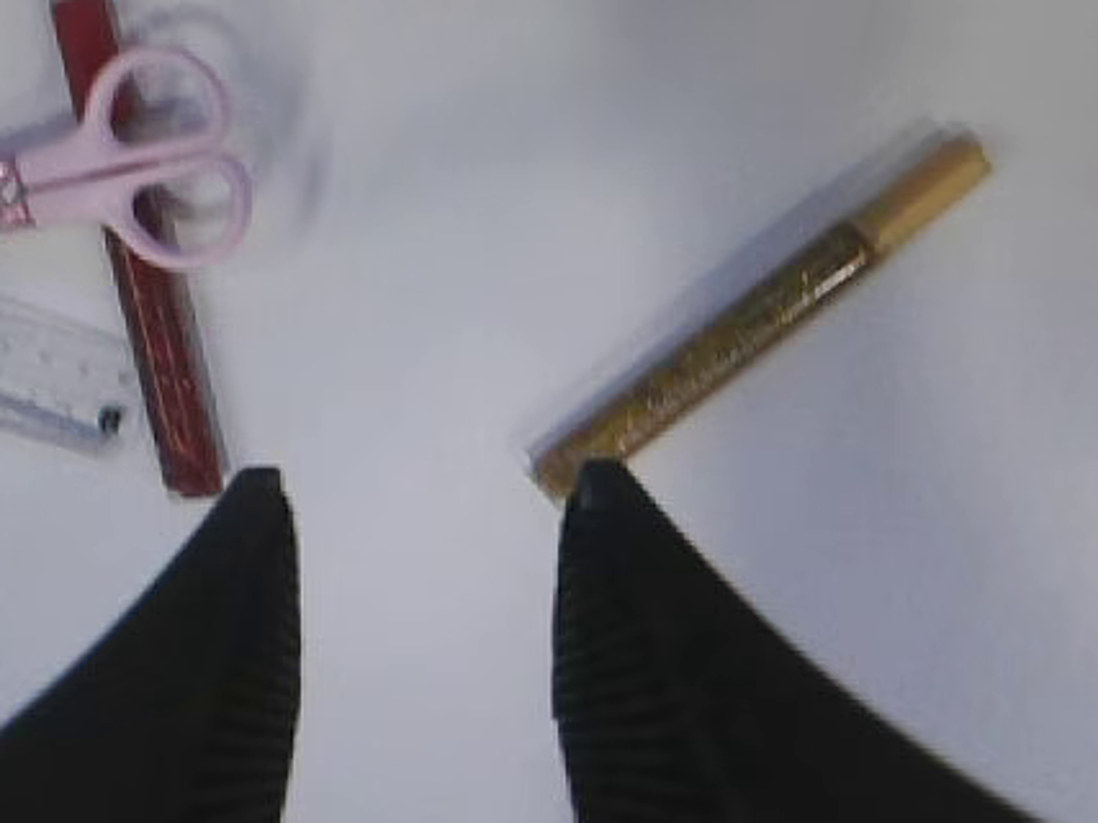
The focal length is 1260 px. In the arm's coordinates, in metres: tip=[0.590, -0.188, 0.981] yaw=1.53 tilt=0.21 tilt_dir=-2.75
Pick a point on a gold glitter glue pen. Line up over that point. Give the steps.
Gold glitter glue pen: at (834, 261)
Spot straight below the gripper: (475, 159)
Gap right in the picture: about 0.084 m
Gap up in the picture: about -0.021 m
Picture right, in the arm's axes = (cos(yaw), sin(yaw)) = (cos(1.53), sin(1.53)) = (0.041, 0.999)
Picture up, in the arm's axes = (-sin(yaw), cos(yaw)) = (-0.999, 0.041)
Move = gap right * picture right + gap up * picture up = 0.084 * (0.041, 0.999) + (-0.021) * (-0.999, 0.041) = (0.024, 0.083) m
Target = tip + move = (0.590, -0.188) + (0.024, 0.083) = (0.614, -0.105) m
Length of the move = sqrt(0.024^2 + 0.083^2) = 0.086 m
Lined up before the move (within 0.02 m)? 0.086 >= 0.02, so no
